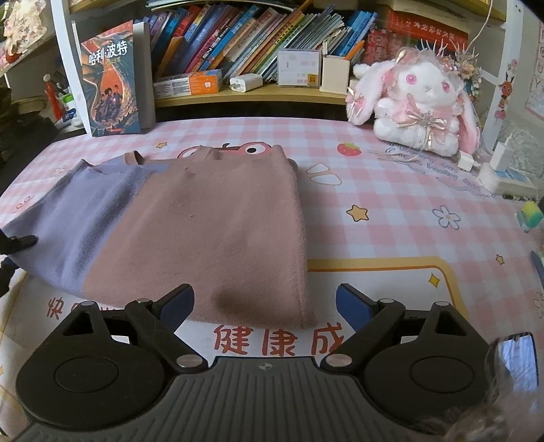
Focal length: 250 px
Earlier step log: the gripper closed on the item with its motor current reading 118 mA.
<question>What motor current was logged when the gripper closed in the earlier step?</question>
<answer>The logged motor current was 118 mA.</answer>
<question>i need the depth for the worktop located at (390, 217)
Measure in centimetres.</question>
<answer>26.1</answer>
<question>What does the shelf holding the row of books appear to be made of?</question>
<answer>Wood</answer>
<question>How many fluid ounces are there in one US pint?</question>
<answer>There are 16 US fluid ounces in one US pint.</answer>
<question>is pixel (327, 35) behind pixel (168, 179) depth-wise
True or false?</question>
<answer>True</answer>
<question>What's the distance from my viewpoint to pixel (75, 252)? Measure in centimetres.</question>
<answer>21.7</answer>
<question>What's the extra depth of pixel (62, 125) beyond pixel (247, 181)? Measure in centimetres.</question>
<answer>28.1</answer>
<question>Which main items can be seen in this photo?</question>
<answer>Folded cloth, books, plush toy, phone, patterned table, black gripper parts</answer>
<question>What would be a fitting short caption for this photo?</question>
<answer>Folding cloth on a patterned table</answer>
